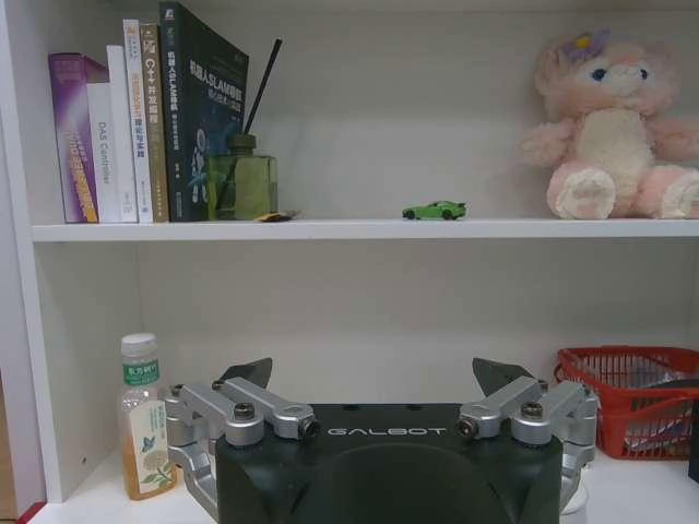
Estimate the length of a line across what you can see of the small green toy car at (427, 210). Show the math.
Physical span ~ 8.3 cm
Edge pixels: (402, 210), (466, 210)
Apparent span = 466 - 402 = 64 px
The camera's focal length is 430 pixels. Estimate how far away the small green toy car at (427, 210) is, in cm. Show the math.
Depth = focal length * physical span / apparent span = 430 * 8.3 / 64 = 55.8 cm
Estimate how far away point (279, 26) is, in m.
0.672
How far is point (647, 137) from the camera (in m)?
0.587
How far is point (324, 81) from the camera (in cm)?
68.6
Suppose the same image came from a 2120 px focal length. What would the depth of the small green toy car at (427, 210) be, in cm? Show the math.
Depth = focal length * physical span / apparent span = 2120 * 8.3 / 64 = 274.9 cm
